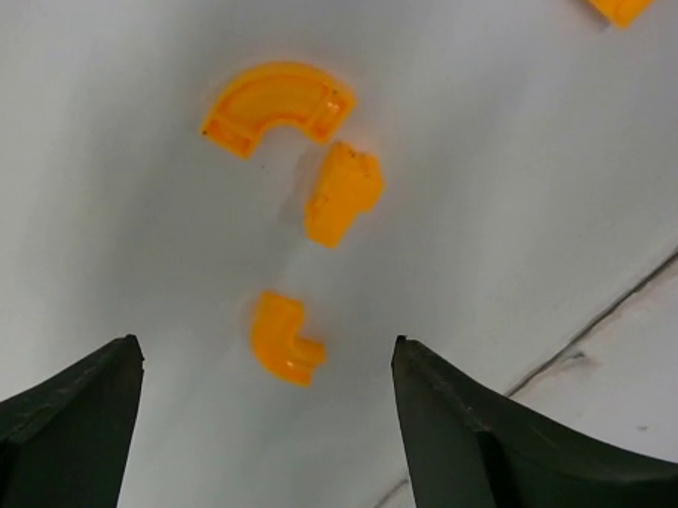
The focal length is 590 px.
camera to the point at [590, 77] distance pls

It's 17.0 cm away.

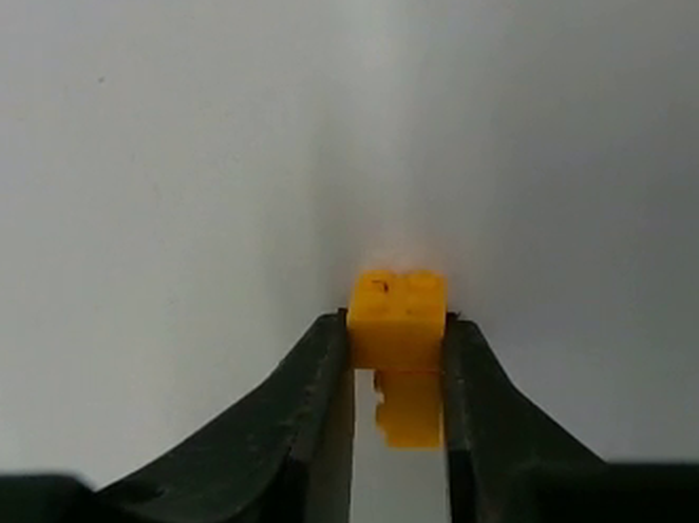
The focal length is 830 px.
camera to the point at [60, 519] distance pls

It's 3.8 cm away.

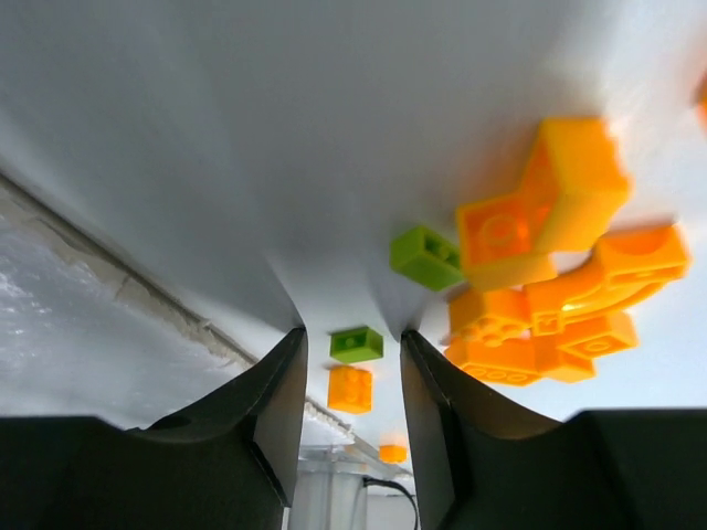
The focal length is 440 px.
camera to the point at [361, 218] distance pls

It's 9.4 cm away.

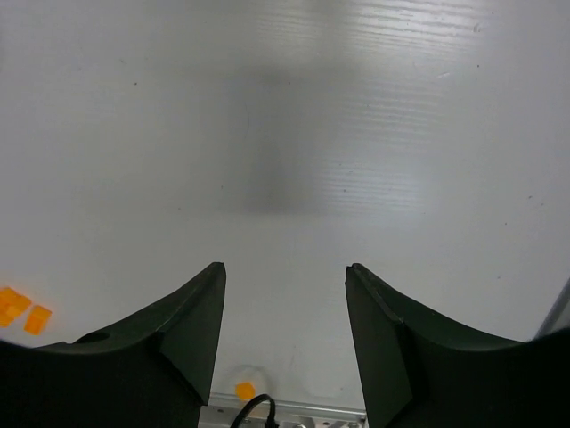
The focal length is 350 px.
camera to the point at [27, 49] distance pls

It's 22.1 cm away.

